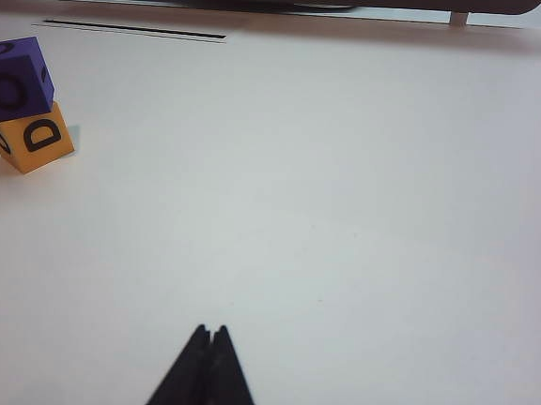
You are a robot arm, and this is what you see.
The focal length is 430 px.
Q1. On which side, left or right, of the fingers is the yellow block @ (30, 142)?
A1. left

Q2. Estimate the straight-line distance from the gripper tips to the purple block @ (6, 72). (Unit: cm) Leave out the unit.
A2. 32.1

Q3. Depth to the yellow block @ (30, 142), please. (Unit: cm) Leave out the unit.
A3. 37.1

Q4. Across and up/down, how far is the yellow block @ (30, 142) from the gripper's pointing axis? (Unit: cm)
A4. 19.0 left / 8.5 down

